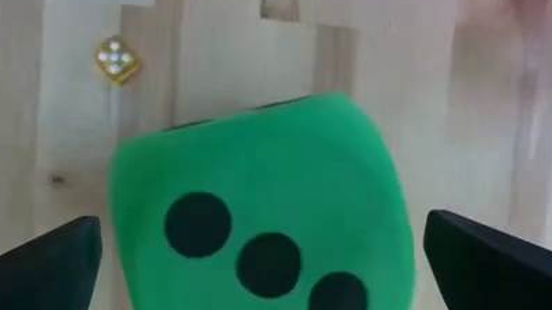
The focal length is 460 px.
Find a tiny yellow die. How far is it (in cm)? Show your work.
Location: (118, 62)
Edges: (100, 44), (131, 74)
Size in pixels = √((131 - 100)² + (74 - 44)²) = 43 px
Real size ≈ 1.7 cm
Depth = focal length · real size / size in pixels = 460 · 1.7 / 43 = 18.2 cm
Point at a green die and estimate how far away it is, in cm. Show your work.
Location: (259, 206)
Edges: (128, 286), (407, 222)
Size in pixels = √((407 - 128)² + (286 - 222)²) = 286 px
Real size ≈ 7.2 cm
Depth = focal length · real size / size in pixels = 460 · 7.2 / 286 = 11.6 cm
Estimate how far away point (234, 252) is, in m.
0.112
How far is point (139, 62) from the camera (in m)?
0.187
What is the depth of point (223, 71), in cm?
19.1
